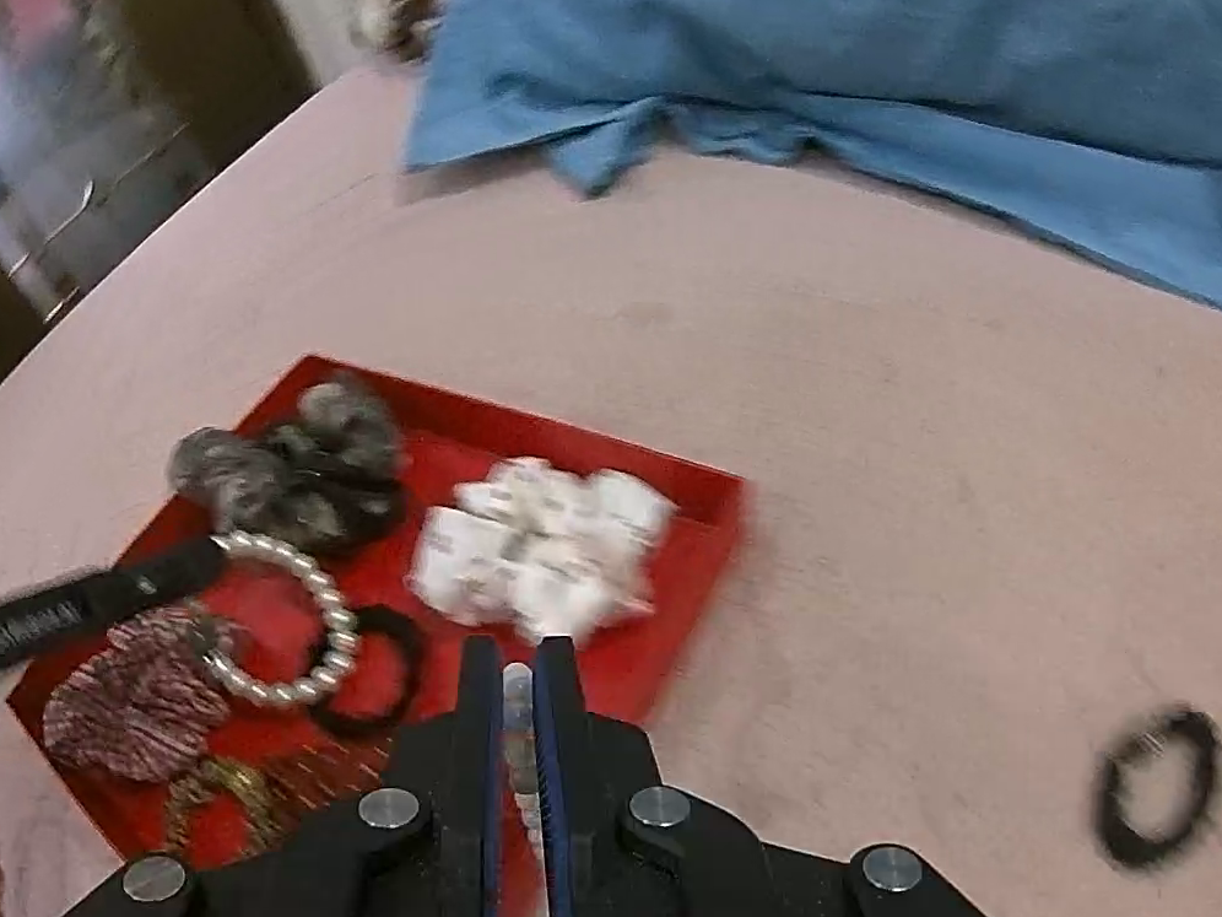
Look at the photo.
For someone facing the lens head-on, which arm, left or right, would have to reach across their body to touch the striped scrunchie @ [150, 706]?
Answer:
Left
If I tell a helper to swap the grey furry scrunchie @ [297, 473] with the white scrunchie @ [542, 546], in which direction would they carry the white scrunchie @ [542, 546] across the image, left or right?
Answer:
Left
